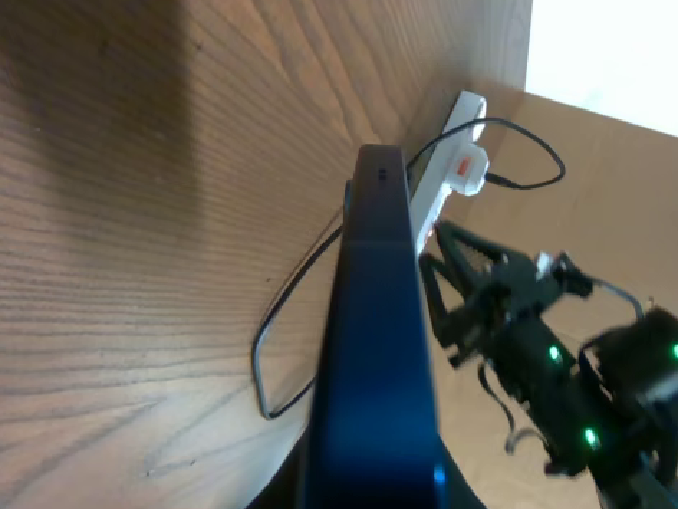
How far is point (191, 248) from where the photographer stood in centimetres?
22.4

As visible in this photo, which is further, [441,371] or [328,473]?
[441,371]

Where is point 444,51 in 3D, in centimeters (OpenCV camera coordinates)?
(9.4, -18.0, 40.5)

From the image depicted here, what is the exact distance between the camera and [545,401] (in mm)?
321

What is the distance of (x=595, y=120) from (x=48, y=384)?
93.4 cm

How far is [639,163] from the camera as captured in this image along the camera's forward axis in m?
0.801

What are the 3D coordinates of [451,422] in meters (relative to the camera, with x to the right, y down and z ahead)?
(0.218, 0.323, 0.883)

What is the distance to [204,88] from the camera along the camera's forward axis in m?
0.188

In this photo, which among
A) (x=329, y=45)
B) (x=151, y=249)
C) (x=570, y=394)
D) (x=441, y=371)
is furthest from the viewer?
(x=441, y=371)

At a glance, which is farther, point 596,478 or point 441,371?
point 441,371

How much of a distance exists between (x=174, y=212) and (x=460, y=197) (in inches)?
25.62

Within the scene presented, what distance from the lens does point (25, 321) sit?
0.164 meters

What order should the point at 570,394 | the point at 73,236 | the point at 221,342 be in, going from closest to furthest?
the point at 73,236 → the point at 221,342 → the point at 570,394

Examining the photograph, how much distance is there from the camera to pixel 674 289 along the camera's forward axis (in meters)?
0.761

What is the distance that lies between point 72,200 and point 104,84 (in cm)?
3.9

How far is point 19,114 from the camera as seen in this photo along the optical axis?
13.4 centimetres

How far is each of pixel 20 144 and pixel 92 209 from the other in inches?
1.33

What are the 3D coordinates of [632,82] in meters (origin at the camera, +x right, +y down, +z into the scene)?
(0.462, -0.271, 0.693)

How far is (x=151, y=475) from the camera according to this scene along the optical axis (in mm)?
283

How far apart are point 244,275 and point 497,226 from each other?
714 millimetres

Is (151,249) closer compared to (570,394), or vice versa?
(151,249)

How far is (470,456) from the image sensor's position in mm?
867

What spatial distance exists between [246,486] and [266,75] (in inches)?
15.14
